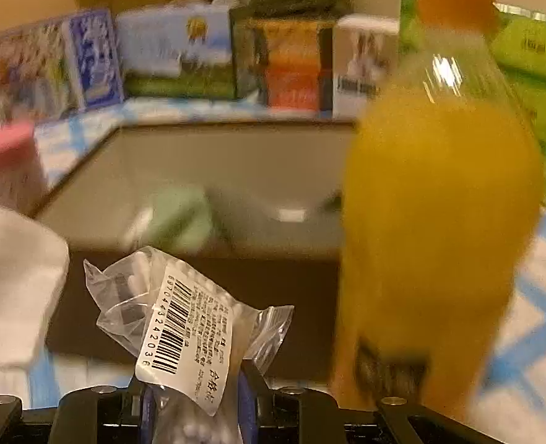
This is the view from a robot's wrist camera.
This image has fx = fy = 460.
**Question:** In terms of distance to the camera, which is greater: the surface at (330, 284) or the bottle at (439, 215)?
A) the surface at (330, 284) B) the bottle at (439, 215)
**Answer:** A) the surface at (330, 284)

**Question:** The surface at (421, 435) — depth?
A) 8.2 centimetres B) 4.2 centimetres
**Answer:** A) 8.2 centimetres

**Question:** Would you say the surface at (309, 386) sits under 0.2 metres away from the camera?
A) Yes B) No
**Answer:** B) No

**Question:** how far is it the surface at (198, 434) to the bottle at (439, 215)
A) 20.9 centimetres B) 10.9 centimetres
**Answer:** B) 10.9 centimetres

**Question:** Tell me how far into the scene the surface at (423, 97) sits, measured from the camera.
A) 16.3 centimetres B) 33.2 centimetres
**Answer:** A) 16.3 centimetres

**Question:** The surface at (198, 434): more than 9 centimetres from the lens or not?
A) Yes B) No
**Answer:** A) Yes

